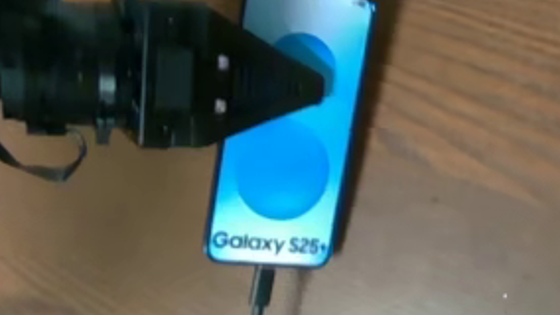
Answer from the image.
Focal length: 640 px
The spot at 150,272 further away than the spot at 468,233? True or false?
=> true
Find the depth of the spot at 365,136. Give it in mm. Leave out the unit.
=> 386
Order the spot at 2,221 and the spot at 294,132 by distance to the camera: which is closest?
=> spot at 294,132
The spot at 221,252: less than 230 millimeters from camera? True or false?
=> false
